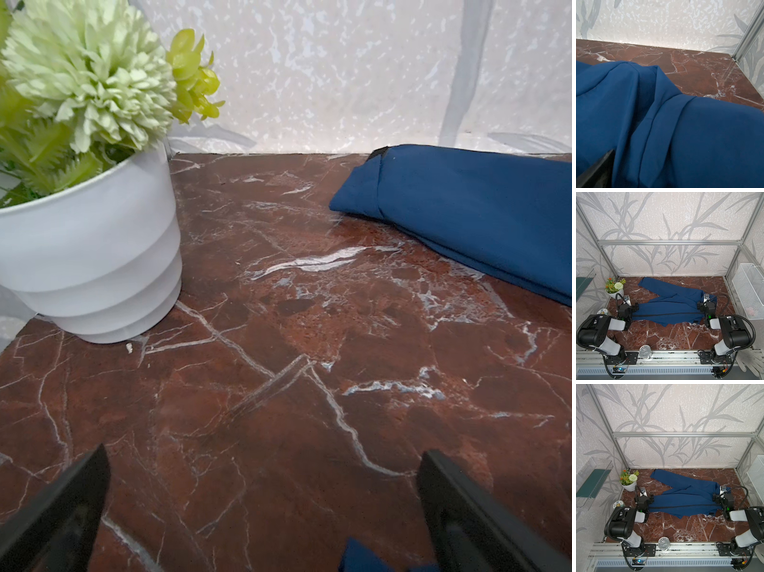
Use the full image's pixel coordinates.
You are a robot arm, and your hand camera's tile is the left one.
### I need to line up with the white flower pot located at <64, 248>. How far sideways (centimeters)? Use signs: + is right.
-9.5

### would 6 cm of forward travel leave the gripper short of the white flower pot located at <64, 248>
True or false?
True.

